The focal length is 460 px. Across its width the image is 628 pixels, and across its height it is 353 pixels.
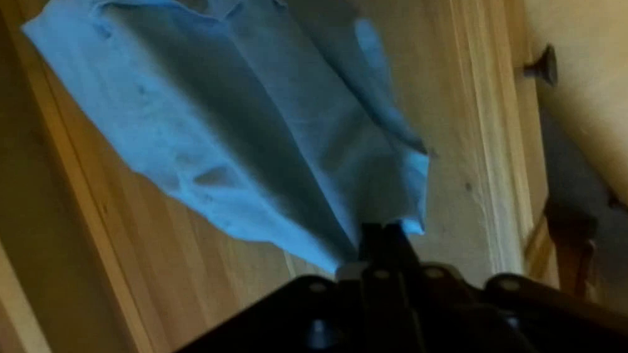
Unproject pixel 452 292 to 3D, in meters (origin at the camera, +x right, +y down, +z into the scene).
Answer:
(0.036, 0.030, 0.118)

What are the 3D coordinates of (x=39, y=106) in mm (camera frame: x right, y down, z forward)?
(-311, -79, 515)

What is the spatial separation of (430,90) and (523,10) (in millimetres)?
129

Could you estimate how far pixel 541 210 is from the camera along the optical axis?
37.1 centimetres

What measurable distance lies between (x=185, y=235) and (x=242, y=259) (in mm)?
77

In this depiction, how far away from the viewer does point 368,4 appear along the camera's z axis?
11.44 inches

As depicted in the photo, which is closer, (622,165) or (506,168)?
(506,168)

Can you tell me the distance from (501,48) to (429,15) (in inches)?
2.10

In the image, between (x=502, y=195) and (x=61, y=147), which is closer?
(x=502, y=195)

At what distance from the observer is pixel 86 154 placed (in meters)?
0.522

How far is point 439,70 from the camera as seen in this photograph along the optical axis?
0.929 ft

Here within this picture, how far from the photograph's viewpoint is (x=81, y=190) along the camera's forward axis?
53.8cm

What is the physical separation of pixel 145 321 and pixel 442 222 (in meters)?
0.434

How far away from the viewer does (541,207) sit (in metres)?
0.373

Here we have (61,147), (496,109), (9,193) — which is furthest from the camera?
(61,147)

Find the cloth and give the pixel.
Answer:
[235, 98]

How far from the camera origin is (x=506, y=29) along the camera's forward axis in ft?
1.007

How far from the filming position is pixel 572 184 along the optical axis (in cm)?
96.6
